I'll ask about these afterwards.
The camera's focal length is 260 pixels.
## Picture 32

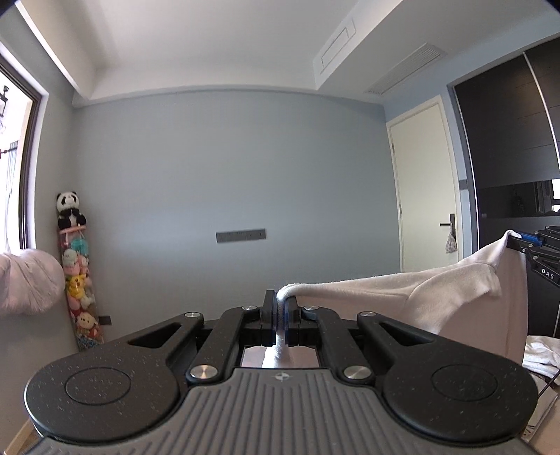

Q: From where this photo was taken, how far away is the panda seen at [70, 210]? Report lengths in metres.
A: about 1.60 meters
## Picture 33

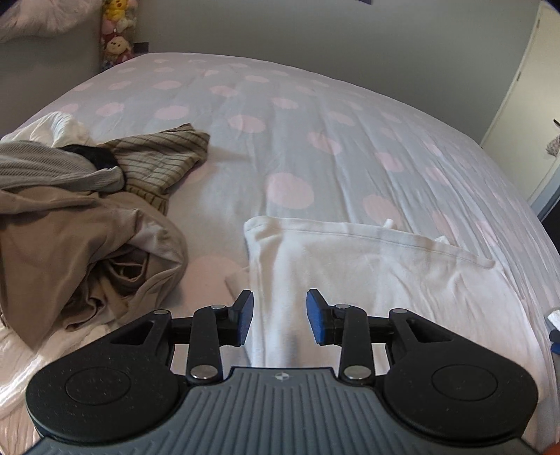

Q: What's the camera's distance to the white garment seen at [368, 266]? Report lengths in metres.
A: about 0.29 meters
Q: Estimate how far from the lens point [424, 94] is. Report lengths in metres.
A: about 1.59 meters
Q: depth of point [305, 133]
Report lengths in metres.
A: about 0.48 meters
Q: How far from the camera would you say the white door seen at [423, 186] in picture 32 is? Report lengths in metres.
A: about 2.21 meters
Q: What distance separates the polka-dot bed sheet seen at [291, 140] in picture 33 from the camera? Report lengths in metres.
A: about 0.45 meters
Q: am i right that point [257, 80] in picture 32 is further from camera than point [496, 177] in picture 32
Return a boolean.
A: true
